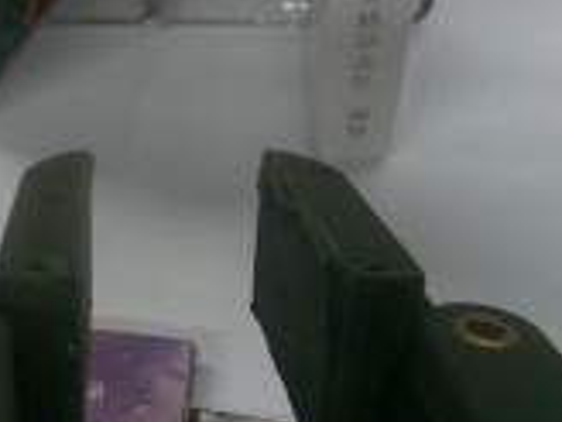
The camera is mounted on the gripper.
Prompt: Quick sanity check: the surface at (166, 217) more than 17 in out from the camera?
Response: no

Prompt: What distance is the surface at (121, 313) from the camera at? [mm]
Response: Depth: 185 mm.

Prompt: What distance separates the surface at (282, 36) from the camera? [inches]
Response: The surface at (282, 36) sits about 8.8 in away.

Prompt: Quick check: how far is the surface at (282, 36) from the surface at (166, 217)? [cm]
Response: I'd say 6.7 cm.

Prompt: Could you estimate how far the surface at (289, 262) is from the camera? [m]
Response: 0.091 m, roughly.

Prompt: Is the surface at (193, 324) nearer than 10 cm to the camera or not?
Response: no

